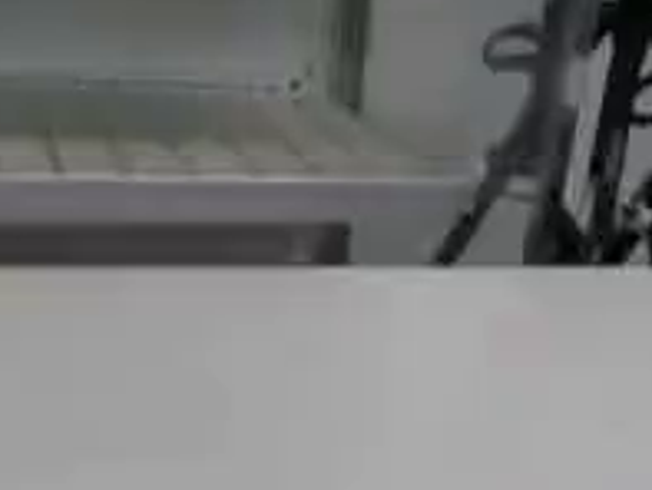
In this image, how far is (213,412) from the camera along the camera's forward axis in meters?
0.396

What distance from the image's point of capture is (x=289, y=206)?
0.954 m

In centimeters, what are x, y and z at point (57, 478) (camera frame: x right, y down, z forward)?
(-8.6, 7.4, 33.7)

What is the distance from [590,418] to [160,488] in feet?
0.584

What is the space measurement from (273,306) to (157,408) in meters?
0.124

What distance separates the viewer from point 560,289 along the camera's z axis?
0.577 m

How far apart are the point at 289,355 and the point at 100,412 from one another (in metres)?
0.096

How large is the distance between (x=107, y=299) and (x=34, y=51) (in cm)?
79.0

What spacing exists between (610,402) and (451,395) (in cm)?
6.4

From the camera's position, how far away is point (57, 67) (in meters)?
1.218

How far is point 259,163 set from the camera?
3.322 feet

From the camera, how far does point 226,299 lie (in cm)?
50.6

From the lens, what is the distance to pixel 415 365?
46.0 cm

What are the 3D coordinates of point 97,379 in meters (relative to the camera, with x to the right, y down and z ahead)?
(-0.088, 0.051, 0.408)

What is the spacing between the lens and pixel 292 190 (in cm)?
95.3

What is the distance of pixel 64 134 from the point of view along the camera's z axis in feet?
3.423

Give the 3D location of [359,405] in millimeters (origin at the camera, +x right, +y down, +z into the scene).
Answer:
(11, 61, 418)
